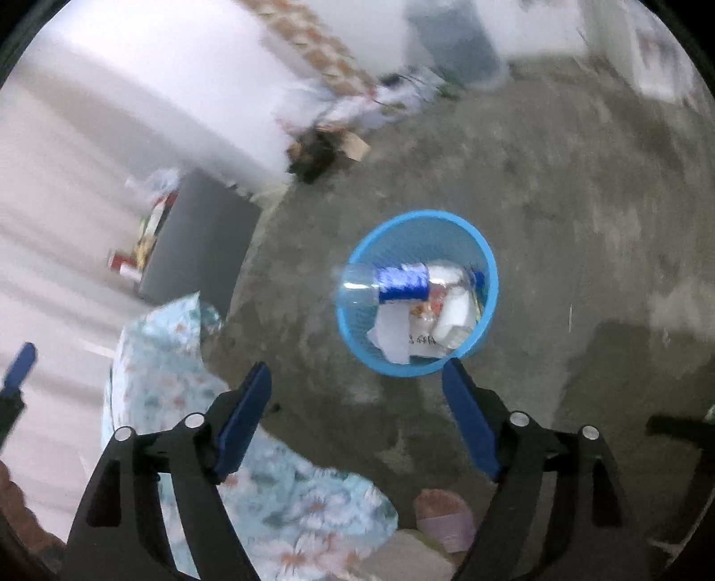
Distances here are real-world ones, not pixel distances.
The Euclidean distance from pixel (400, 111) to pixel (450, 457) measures 106.6 cm.
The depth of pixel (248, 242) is 116.4 cm.
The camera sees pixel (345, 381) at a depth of 65.6 cm.
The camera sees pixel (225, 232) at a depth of 106.3 cm.
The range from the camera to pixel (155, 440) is 6.3 cm.
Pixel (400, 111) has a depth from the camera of 83.8 cm.
